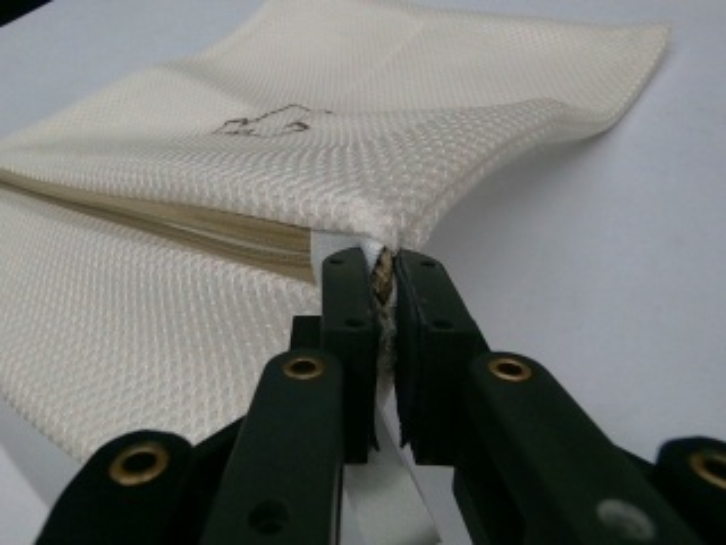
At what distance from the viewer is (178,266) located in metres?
0.170

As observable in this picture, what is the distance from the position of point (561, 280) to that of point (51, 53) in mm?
459

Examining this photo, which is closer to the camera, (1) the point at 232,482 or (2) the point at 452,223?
(1) the point at 232,482

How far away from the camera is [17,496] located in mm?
161

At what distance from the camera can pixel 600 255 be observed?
19.7 cm

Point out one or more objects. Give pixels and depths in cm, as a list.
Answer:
- pouch [196, 214]: 16.8 cm

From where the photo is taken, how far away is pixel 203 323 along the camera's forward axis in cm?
14.7

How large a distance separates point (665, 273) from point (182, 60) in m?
0.339

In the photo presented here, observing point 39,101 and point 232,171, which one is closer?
point 232,171

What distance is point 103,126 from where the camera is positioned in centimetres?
29.2

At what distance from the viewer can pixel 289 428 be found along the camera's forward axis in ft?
0.187

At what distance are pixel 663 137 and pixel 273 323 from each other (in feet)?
0.685

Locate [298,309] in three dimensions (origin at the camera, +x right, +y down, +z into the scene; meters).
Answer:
(-0.018, 0.010, 0.134)

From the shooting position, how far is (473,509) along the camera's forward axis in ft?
0.231

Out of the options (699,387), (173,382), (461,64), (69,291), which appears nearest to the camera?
(173,382)

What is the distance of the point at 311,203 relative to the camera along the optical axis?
12.3 cm

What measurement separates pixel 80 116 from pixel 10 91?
137 millimetres

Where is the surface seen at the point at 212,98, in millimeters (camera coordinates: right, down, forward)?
(-91, -104, 291)
